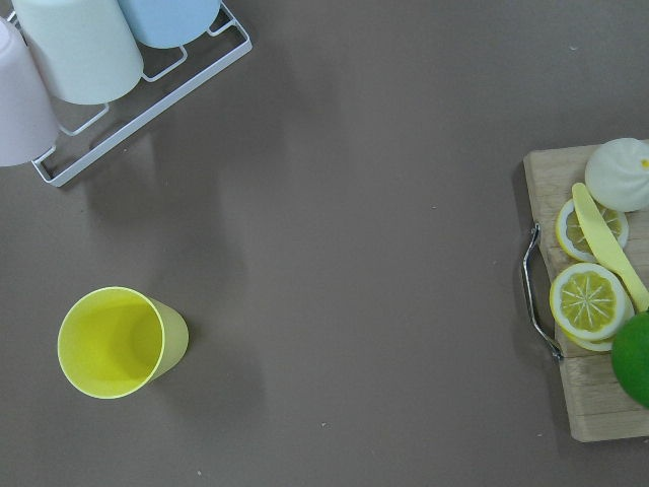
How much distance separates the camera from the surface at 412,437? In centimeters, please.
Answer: 38.8 centimeters.
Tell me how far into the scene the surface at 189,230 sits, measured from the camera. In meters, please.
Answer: 0.429 meters.
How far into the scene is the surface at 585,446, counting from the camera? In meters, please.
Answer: 0.379 meters.
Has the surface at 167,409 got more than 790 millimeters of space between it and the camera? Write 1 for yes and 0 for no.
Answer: 0
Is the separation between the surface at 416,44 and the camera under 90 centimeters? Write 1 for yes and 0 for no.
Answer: 1
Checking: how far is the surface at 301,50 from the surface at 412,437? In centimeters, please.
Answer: 36.5 centimeters.
